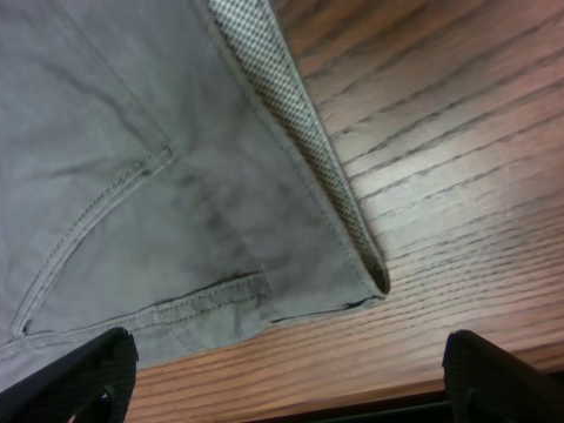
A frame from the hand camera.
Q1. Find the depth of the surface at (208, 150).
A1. 13.7 cm

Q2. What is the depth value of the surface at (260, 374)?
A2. 20.9 cm

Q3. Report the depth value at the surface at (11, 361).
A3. 22.3 cm

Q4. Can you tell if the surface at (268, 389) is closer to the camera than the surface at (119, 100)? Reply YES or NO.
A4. NO

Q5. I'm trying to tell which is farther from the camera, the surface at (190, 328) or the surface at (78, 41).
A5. the surface at (190, 328)

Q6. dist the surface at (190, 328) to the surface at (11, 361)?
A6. 12.2 cm

